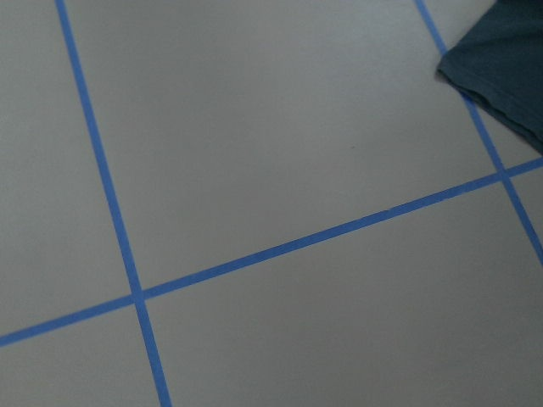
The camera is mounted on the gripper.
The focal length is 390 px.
(1) What depth would a depth sensor at the camera report for the spot at pixel (x=260, y=364)? Use a full sentence.
Solution: From the look of it, the spot at pixel (x=260, y=364) is 14.3 in from the camera.
(2) Say the depth of the spot at pixel (x=249, y=125). Use a full sentence.
Solution: The camera is separated from the spot at pixel (x=249, y=125) by 15.8 in.
(3) How far off is the spot at pixel (x=506, y=136) from whoever took this picture? Use a full sentence.
Solution: The distance between the lens and the spot at pixel (x=506, y=136) is 16.0 in.
(4) How much distance separates the camera from the spot at pixel (x=17, y=216)? Use a full sentence.
Solution: The spot at pixel (x=17, y=216) appears at a camera distance of 14.9 in.
(5) Estimate the camera's range to the spot at pixel (x=149, y=392). Use a full sentence.
Solution: The spot at pixel (x=149, y=392) lies at roughly 14.0 in from the camera.
(6) What's the distance to the spot at pixel (x=19, y=274) from the camera position? Use a full sentence.
Solution: The camera is separated from the spot at pixel (x=19, y=274) by 14.6 in.
(7) How far from the camera would you say the spot at pixel (x=421, y=298) is? Use a full sentence.
Solution: From the look of it, the spot at pixel (x=421, y=298) is 14.9 in from the camera.
